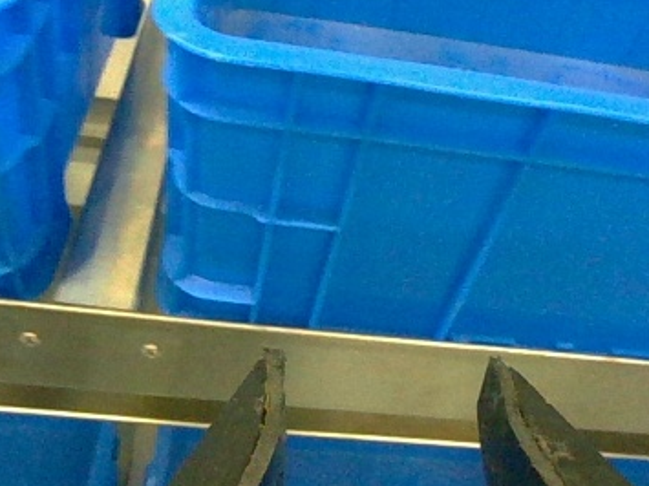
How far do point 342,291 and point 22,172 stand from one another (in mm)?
148

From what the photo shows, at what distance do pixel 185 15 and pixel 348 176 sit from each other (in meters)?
0.087

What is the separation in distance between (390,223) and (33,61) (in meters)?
0.157

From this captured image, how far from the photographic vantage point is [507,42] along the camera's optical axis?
594 mm

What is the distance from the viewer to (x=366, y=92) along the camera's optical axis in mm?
260

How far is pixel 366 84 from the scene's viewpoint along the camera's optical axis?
0.842 feet

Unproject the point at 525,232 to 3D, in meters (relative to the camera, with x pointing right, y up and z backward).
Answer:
(0.086, 0.004, -0.316)

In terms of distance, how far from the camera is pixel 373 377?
376mm

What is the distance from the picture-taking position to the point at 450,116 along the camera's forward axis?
26.7 centimetres

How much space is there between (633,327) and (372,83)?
0.204 metres

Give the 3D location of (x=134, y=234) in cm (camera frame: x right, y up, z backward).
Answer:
(-9.5, 0.4, -37.0)

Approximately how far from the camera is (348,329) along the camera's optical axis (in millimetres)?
361

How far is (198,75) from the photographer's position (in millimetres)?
257

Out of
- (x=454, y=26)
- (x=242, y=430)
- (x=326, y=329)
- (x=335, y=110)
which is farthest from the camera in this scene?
(x=454, y=26)

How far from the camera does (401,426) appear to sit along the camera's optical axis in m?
0.396

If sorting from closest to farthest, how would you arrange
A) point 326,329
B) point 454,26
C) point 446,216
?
point 446,216 < point 326,329 < point 454,26

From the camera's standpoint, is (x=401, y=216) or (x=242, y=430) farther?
(x=401, y=216)

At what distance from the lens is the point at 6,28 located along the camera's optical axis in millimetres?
250

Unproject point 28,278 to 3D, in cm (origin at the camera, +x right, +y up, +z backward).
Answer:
(-13.2, -1.6, -32.9)

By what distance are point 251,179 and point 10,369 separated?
0.530 feet

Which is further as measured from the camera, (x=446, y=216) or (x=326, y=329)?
(x=326, y=329)

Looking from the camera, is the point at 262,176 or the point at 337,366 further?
the point at 337,366

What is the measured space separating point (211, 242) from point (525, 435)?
0.250 meters
